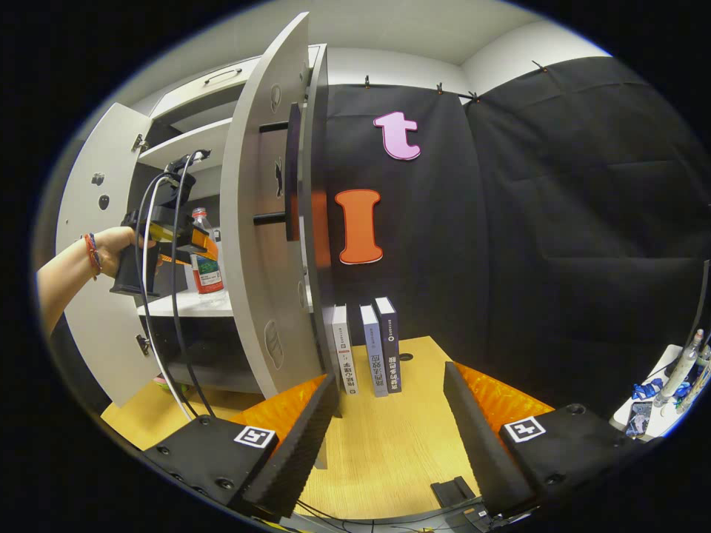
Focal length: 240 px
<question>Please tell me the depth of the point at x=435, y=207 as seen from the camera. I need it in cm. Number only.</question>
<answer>91.0</answer>
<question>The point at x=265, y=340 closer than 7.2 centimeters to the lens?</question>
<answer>Nope.</answer>
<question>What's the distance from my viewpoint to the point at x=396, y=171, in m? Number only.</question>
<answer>0.889</answer>
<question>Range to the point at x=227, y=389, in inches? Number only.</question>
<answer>16.5</answer>
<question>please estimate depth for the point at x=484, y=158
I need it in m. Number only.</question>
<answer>0.867</answer>
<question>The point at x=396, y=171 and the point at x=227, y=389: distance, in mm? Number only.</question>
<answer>1012</answer>
